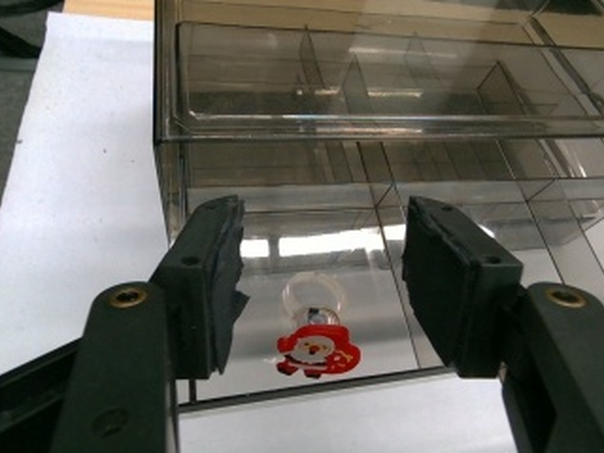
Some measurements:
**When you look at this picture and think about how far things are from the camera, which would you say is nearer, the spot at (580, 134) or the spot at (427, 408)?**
the spot at (580, 134)

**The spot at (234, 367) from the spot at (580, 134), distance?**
about 169mm

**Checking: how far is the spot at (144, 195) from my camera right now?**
about 223mm

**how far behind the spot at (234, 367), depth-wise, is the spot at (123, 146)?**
about 58mm

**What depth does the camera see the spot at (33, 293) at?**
about 179mm

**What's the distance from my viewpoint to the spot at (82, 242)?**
about 198mm

